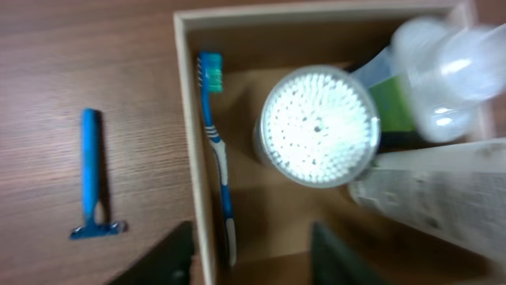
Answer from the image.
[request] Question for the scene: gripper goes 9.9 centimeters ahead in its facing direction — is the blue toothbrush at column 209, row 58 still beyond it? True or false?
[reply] True.
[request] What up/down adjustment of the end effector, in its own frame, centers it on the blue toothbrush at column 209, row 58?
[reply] 4.5 centimeters up.
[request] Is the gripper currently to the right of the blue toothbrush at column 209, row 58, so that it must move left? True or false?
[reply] True.
